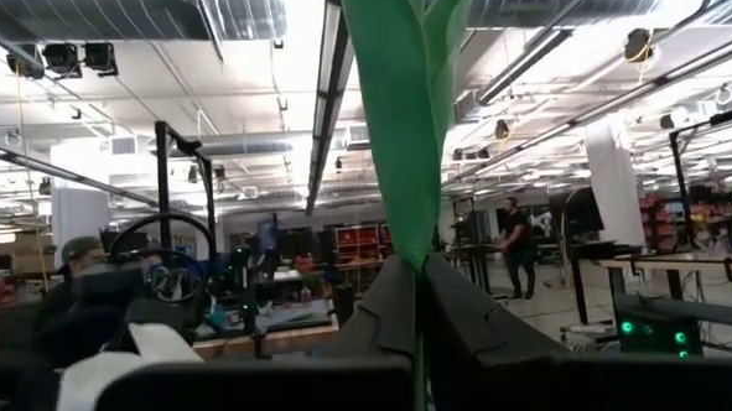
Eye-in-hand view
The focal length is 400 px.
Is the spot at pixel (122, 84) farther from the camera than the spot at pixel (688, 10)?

yes

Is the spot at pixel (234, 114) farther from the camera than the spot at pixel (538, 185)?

no

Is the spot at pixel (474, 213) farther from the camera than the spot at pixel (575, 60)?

yes

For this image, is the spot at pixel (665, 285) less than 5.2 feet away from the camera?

no

